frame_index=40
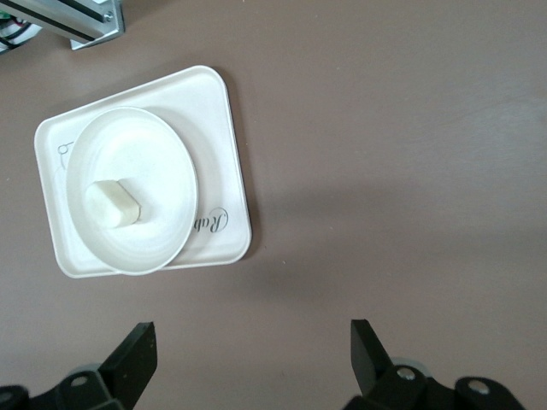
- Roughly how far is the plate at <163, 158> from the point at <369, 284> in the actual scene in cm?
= 27.6
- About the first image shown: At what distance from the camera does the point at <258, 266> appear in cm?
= 37.3
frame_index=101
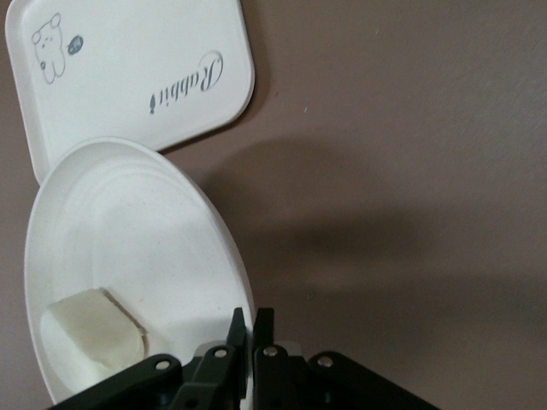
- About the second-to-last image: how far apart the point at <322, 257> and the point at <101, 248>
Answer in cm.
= 30.4
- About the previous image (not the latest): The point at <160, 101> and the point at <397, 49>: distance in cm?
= 26.5
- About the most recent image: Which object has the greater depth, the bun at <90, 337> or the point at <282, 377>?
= bun at <90, 337>
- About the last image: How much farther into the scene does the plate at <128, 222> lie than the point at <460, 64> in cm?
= 2.9
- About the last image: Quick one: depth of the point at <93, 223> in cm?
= 22.6
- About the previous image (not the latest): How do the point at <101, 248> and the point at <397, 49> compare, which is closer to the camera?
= point at <397, 49>
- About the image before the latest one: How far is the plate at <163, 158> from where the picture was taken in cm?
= 40.0
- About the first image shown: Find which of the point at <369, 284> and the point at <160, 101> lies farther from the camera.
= point at <160, 101>
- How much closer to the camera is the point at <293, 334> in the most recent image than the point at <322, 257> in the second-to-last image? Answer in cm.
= 9.7
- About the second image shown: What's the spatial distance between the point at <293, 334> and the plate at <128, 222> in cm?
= 14.3
